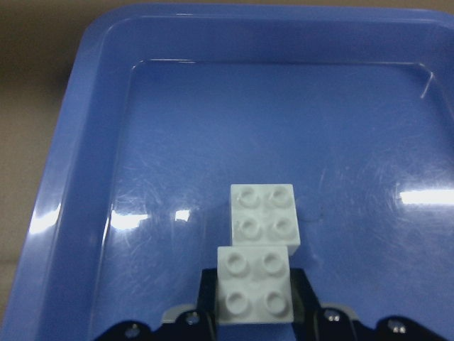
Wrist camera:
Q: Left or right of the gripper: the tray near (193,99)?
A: left
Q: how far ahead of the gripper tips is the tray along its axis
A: about 6.9cm
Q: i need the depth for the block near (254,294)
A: about 14.0cm
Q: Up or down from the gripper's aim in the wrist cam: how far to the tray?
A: 10.0cm up
